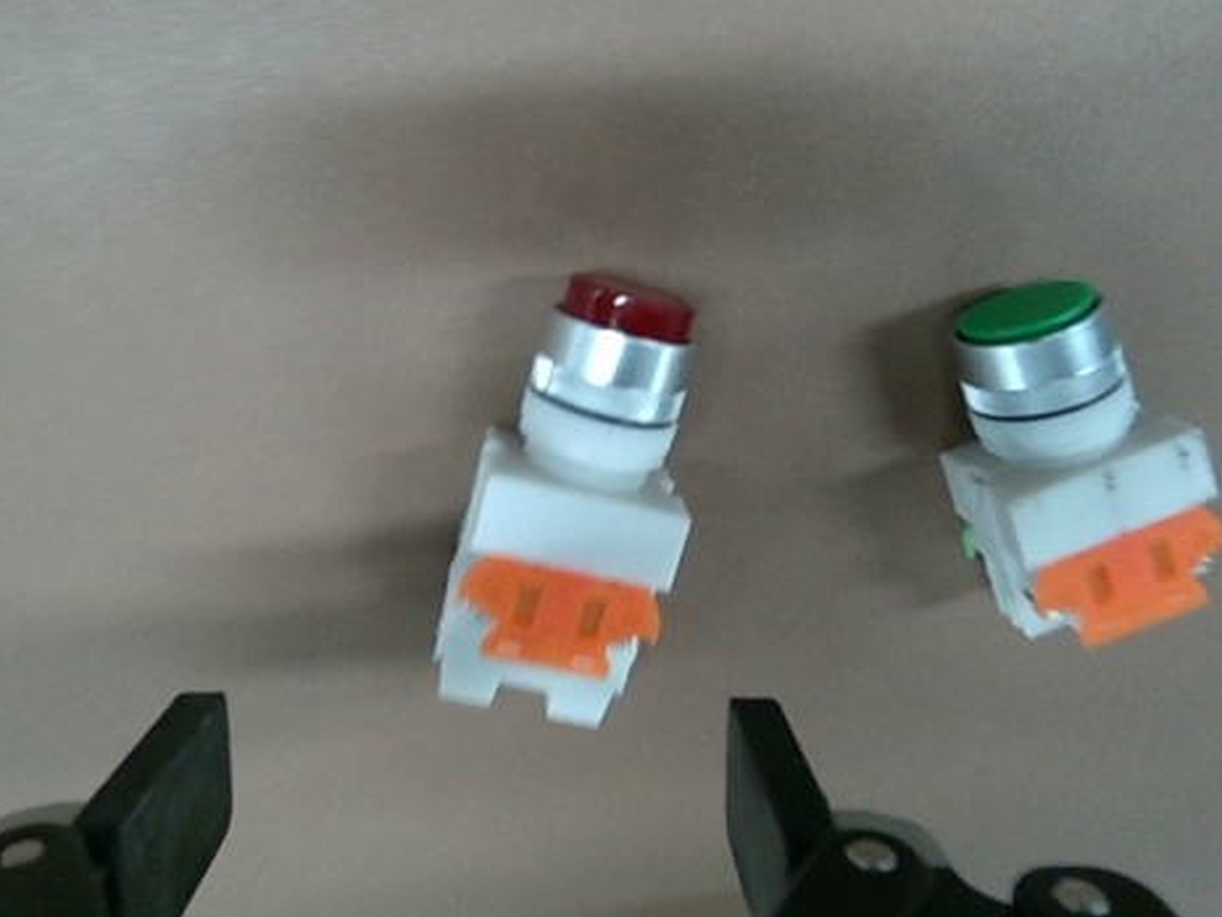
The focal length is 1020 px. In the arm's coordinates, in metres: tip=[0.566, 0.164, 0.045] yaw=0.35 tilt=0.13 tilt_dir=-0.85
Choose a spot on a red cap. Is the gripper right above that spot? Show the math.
Red cap: at (604, 299)
Spot straight below the gripper: (478, 672)
Offset right in the picture ≈ 0.025 m
Offset up in the picture ≈ 0.071 m
Picture right, in the arm's axes = (cos(yaw), sin(yaw)) = (cos(0.35), sin(0.35)) = (0.939, 0.343)
Picture up, in the arm's axes = (-sin(yaw), cos(yaw)) = (-0.343, 0.939)
Move = offset right × picture right + offset up × picture up = 0.025 × (0.939, 0.343) + 0.071 × (-0.343, 0.939) = (-0.001, 0.075) m
Goal = tip + move = (0.566, 0.164) + (-0.001, 0.075) = (0.565, 0.239) m
Length of the move = √((-0.001)² + 0.075²) = 0.075 m
Lined up (within 0.02 m)? 0.075 ≥ 0.02, so no
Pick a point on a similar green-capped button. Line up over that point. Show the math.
Similar green-capped button: at (1033, 312)
Spot straight below the gripper: (478, 672)
Offset right in the picture ≈ 0.104 m
Offset up in the picture ≈ 0.066 m
Picture right, in the arm's axes = (cos(yaw), sin(yaw)) = (cos(0.35), sin(0.35)) = (0.939, 0.343)
Picture up, in the arm's axes = (-sin(yaw), cos(yaw)) = (-0.343, 0.939)
Move = offset right × picture right + offset up × picture up = 0.104 × (0.939, 0.343) + 0.066 × (-0.343, 0.939) = (0.075, 0.098) m
Goal = tip + move = (0.566, 0.164) + (0.075, 0.098) = (0.641, 0.262) m
Length of the move = √(0.075² + 0.098²) = 0.123 m
Lined up before moving (within 0.02 m)? 0.123 ≥ 0.02, so no
